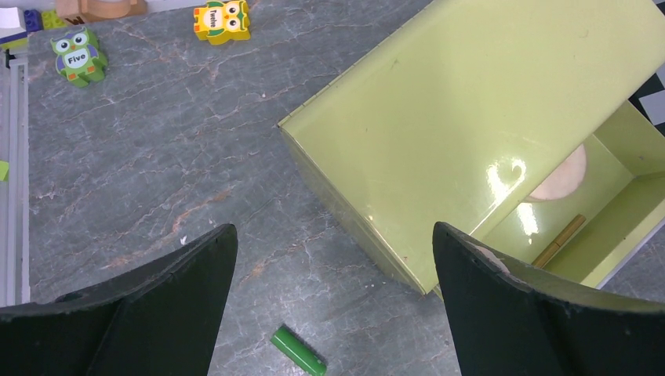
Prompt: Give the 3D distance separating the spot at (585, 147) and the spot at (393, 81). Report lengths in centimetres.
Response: Approximately 24.5 centimetres

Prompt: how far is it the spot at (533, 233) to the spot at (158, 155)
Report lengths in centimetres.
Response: Approximately 43.4 centimetres

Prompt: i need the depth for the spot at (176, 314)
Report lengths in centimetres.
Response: Approximately 9.2 centimetres

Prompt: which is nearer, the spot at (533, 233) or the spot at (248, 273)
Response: The spot at (533, 233)

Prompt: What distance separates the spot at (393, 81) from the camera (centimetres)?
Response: Approximately 22.6 centimetres

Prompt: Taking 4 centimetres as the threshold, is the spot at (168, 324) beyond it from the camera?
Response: Yes

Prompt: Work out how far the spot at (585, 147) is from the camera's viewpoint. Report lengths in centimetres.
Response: Approximately 34.1 centimetres

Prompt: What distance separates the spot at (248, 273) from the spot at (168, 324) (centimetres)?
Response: Approximately 31.9 centimetres

